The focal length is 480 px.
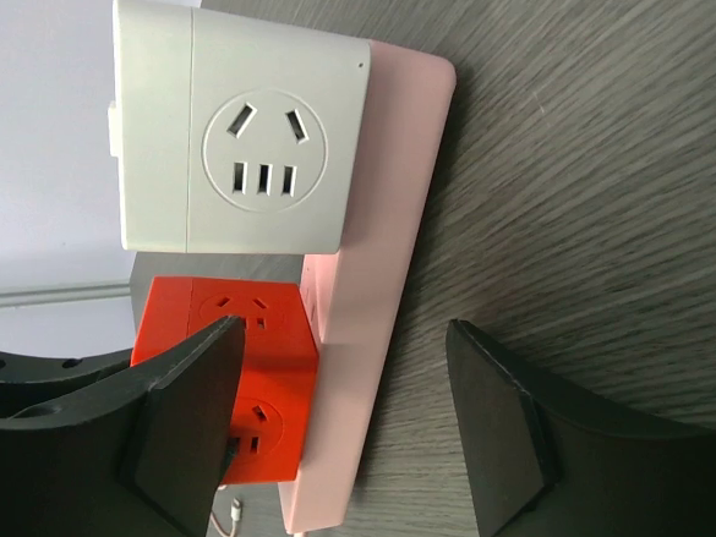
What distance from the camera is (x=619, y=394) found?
11.4cm

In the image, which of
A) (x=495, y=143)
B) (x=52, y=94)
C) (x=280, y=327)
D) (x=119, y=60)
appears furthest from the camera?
(x=52, y=94)

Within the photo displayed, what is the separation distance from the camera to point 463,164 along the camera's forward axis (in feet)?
0.499

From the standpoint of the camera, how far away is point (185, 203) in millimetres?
110

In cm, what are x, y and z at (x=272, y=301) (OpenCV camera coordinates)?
(-3.2, 1.2, 18.1)

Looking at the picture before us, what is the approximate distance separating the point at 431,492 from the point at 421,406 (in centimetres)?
3.2

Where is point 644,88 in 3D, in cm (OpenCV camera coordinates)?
(6.2, -3.9, 10.5)

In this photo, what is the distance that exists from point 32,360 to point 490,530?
216 millimetres

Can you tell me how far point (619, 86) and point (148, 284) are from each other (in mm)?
739

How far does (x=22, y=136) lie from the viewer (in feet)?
1.605

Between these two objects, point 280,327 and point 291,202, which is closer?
point 291,202

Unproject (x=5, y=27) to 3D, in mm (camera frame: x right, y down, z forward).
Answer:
(-276, -189, 369)

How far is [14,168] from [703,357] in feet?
2.123

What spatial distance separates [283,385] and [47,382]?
0.124 metres

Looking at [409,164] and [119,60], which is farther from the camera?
[409,164]

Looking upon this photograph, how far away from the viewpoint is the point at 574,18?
117 mm

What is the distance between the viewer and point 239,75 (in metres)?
0.100

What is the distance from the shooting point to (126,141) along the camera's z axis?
0.333 ft

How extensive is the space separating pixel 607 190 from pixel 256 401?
0.118 metres

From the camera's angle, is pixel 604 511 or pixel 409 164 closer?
pixel 604 511

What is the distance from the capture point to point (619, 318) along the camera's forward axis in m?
0.113

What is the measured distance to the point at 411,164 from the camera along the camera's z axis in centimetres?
13.5

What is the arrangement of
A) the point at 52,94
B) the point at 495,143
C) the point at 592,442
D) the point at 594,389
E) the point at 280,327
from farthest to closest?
the point at 52,94 > the point at 280,327 > the point at 495,143 > the point at 594,389 > the point at 592,442
